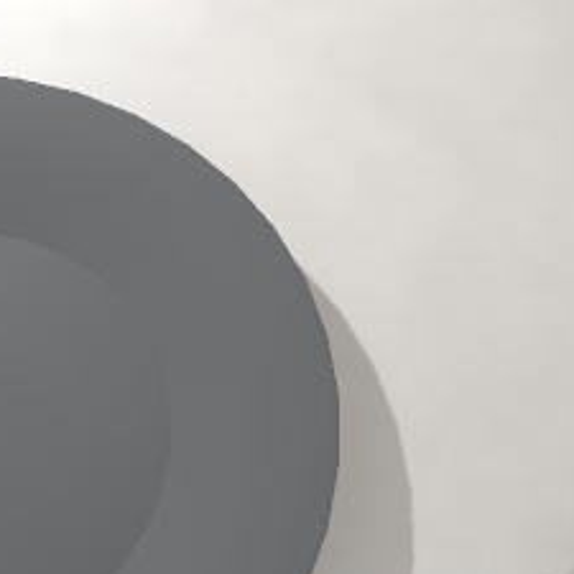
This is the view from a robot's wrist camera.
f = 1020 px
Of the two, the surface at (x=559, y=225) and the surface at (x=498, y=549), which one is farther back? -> The surface at (x=559, y=225)
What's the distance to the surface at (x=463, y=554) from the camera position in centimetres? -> Approximately 35.2 centimetres
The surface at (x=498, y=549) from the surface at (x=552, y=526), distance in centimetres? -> Approximately 2.2 centimetres
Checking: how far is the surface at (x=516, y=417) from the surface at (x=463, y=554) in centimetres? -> Approximately 5.7 centimetres
